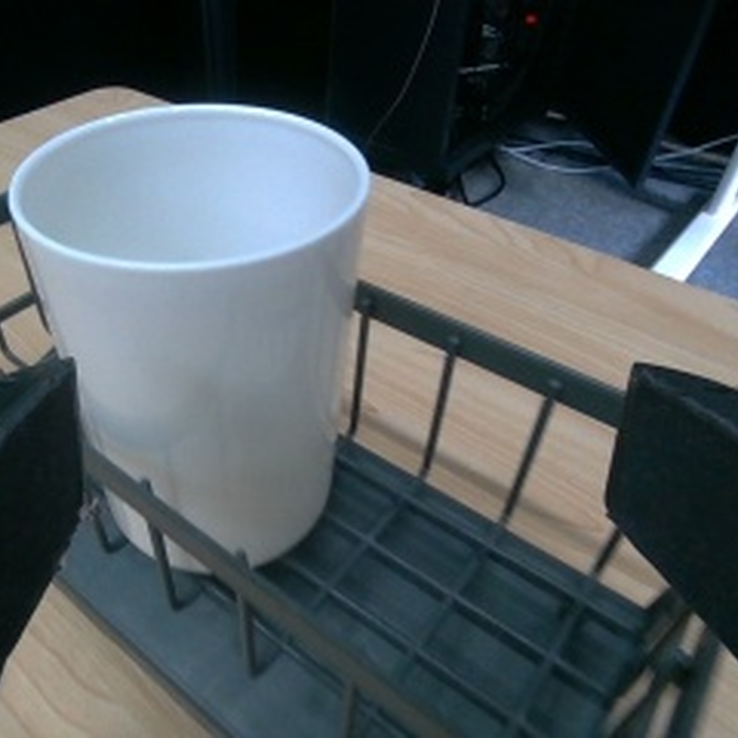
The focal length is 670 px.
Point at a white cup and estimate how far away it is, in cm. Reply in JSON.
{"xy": [186, 207], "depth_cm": 17.5}
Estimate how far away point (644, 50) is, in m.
1.400
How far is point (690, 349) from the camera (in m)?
0.322
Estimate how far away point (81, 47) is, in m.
1.187
